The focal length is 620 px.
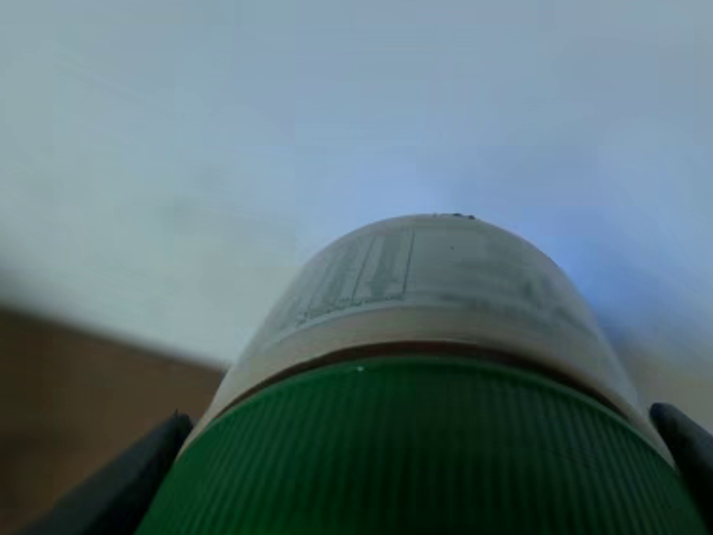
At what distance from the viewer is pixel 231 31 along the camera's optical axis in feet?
0.81

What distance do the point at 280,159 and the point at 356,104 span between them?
55 mm

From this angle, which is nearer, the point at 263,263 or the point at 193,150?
the point at 193,150

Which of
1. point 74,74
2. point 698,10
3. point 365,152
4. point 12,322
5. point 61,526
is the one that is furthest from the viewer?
point 12,322

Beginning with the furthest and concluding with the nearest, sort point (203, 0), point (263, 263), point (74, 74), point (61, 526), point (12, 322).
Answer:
point (12, 322) → point (263, 263) → point (74, 74) → point (203, 0) → point (61, 526)

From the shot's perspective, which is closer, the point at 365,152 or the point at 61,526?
the point at 61,526

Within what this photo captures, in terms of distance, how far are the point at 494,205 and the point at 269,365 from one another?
201mm

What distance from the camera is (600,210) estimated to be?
245mm

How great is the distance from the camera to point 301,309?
0.09m

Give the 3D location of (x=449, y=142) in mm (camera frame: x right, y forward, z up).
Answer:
(38, 248, 51)

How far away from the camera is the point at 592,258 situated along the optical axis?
0.863 ft

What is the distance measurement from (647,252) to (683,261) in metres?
0.01

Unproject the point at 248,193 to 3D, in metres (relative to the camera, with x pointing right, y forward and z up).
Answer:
(-0.054, 0.315, 0.038)

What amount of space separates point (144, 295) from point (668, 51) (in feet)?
1.15

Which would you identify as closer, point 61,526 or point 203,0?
point 61,526

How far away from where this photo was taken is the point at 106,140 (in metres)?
0.33

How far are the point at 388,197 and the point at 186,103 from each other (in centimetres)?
10.2

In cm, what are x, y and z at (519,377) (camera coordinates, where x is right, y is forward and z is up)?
(1.8, 6.8, -1.2)

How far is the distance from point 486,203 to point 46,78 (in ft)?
0.73

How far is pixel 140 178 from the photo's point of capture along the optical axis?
1.107 feet

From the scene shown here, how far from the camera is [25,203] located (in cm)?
39.5

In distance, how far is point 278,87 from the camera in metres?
0.26

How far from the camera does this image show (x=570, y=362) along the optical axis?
7.6 cm
